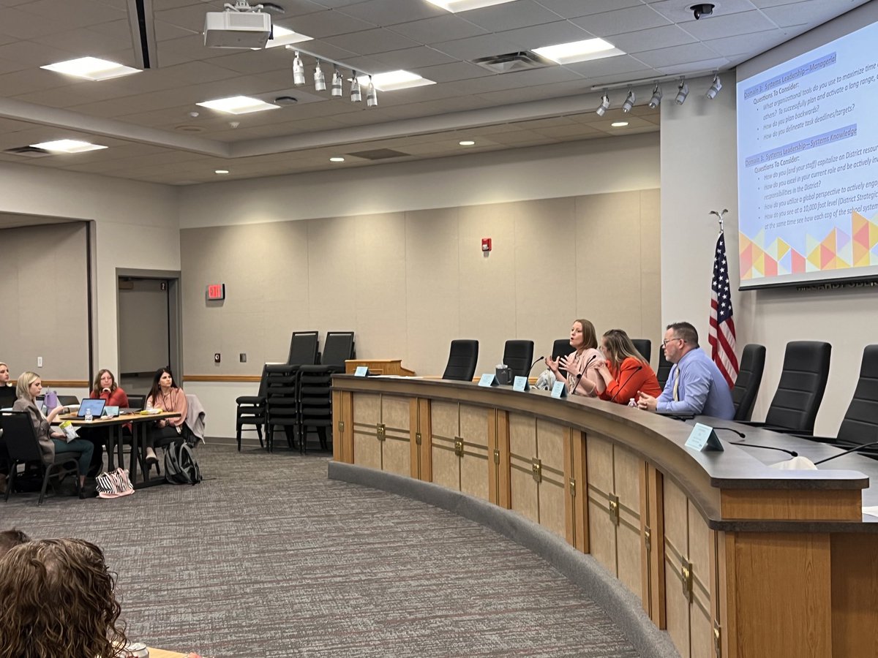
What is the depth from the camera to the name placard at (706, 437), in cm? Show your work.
Opposite edges: (685, 444), (722, 445)
True span across the view ≈ 11.9 cm
Span in the image = √((722 − 685)² + (445 − 444)²) = 37 px
Focal length ≈ 930 px
Depth = focal length × true span / span in the image = 930 × 11.9 / 37 = 299.1 cm
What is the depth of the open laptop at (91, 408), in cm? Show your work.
Opposite edges: (79, 407), (104, 407)
True span across the view ≈ 23.1 cm
Span in the image = 104 − 79 = 25 px
Depth = focal length × true span / span in the image = 930 × 23.1 / 25 = 859.3 cm
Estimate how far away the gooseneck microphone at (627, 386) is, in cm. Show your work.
Opposite edges: (640, 365), (613, 402)
True span across the view ≈ 30.2 cm
Span in the image = √((640 − 613)² + (402 − 365)²) = 46 px
Depth = focal length × true span / span in the image = 930 × 30.2 / 46 = 610.6 cm
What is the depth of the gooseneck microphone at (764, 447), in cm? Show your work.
Opposite edges: (730, 442), (798, 455)
True span across the view ≈ 24.9 cm
Span in the image = √((798 − 730)² + (455 − 442)²) = 69 px
Depth = focal length × true span / span in the image = 930 × 24.9 / 69 = 335.6 cm
